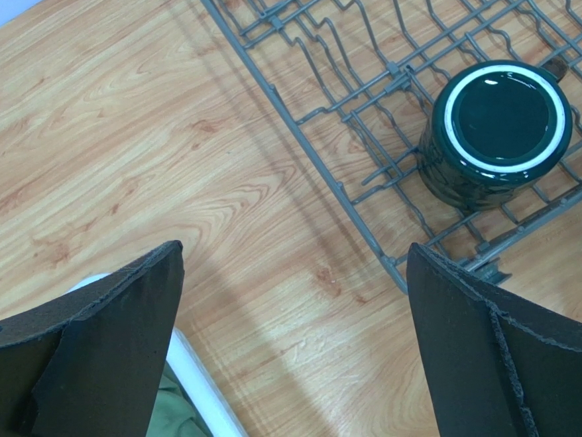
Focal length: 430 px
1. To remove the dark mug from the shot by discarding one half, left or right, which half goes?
Right
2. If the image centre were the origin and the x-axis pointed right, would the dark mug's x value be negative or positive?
Positive
